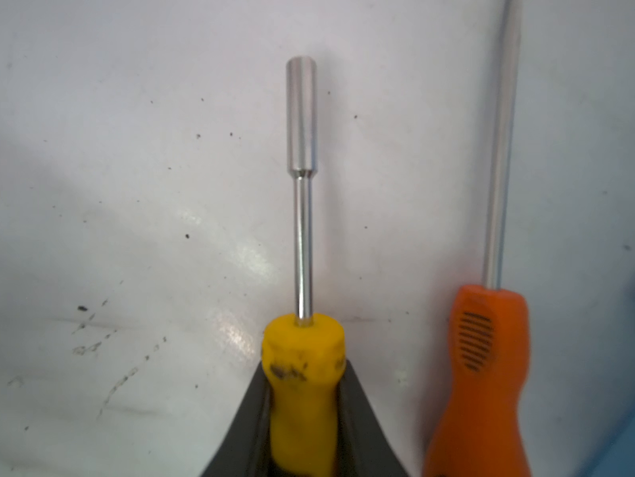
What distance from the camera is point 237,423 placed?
68 mm

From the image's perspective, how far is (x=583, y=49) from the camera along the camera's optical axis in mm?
93

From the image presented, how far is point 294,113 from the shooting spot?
8.1cm

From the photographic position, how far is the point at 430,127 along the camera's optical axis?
0.315 ft

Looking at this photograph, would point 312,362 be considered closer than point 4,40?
Yes

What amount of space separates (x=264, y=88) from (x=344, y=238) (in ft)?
0.197

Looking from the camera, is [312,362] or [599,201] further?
[599,201]

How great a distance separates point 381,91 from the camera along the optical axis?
0.095 m

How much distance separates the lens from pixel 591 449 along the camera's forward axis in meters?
0.109

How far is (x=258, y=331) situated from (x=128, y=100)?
0.099 m

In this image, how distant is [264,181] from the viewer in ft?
0.326

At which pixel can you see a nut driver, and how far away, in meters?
(302, 338), 0.078 meters

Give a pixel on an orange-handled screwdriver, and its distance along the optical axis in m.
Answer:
(483, 372), 0.088 m

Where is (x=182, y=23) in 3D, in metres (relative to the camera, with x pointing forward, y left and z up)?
(0.094, 0.051, 0.076)

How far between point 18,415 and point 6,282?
57 mm

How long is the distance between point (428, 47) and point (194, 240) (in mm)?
108

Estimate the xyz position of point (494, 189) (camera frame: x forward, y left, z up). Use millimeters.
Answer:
(98, -62, 17)

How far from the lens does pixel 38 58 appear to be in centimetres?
9.7
